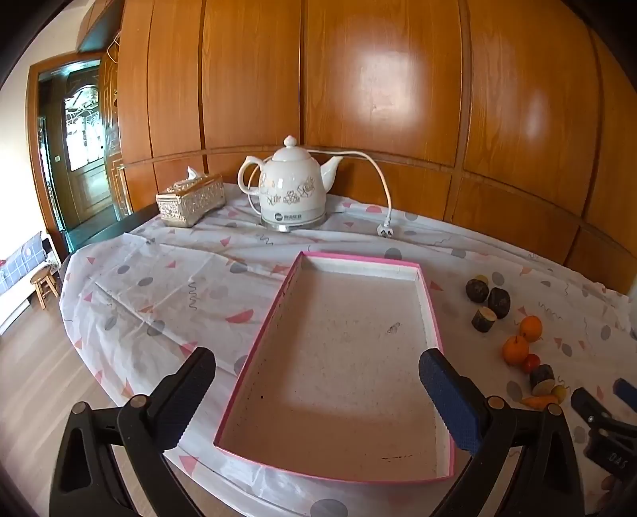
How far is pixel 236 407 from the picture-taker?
184mm

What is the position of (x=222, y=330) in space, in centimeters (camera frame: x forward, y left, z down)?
(28.4, 11.6, 6.6)

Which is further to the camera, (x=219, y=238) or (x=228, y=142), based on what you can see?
(x=228, y=142)

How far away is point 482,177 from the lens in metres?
0.426

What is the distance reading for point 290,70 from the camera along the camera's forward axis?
453mm

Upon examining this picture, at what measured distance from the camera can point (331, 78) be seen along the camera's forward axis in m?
0.436

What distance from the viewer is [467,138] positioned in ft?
1.296

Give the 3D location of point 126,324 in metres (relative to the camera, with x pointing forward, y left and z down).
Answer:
(0.277, 0.281, 0.070)

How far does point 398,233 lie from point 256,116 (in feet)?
1.632

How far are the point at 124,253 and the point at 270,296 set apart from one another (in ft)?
1.376

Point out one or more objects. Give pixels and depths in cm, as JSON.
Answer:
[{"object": "white kettle", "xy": [293, 187], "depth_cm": 46.2}, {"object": "pink tray", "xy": [275, 318], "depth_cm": 28.2}]

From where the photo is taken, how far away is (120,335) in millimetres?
259

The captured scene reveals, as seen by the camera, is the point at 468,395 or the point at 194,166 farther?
the point at 194,166

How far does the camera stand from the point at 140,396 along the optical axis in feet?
0.204

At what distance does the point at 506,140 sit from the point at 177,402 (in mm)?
639

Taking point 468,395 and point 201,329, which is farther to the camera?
point 201,329

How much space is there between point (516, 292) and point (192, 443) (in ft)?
1.817

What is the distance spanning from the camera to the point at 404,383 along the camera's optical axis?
22.3cm
